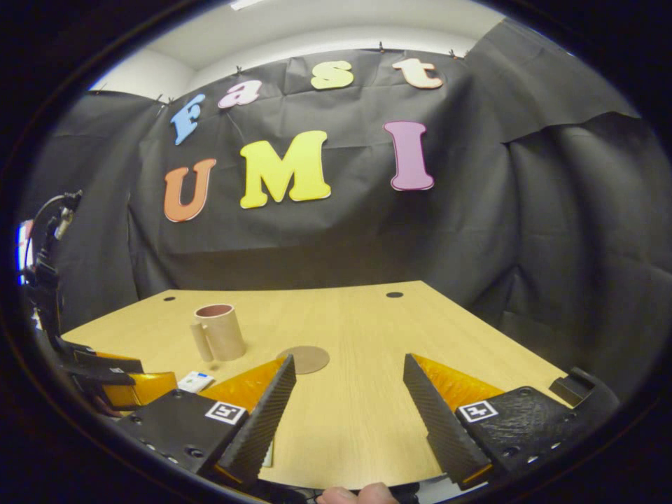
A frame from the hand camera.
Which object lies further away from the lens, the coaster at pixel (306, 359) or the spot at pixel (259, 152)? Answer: The spot at pixel (259, 152) is the more distant one.
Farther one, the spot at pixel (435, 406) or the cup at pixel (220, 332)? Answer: The cup at pixel (220, 332) is the farther one.
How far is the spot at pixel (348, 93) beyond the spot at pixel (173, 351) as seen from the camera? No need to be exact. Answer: Looks like 0.43m.
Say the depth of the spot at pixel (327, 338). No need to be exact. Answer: Approximately 0.41m.
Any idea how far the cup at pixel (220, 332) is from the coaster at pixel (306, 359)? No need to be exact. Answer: Just about 0.15m.
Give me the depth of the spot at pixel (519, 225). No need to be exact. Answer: That's 0.63m.
